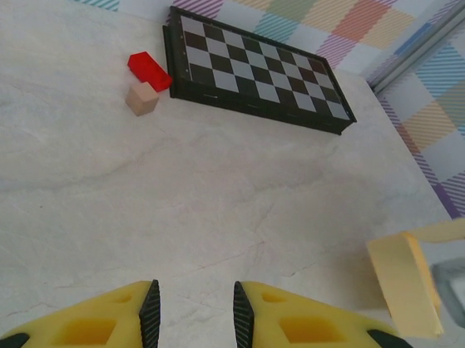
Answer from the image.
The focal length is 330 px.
Measured horizontally, which side edge of the photo is a shorter distance from the red block at (x=144, y=67): left or right?
left

If I poke the red block at (x=144, y=67) on its right side, will it slide toward the centre of the photo?
no

From the viewpoint of someone looking out from the camera, is the small tan block at (x=142, y=98) on their left or right?
left

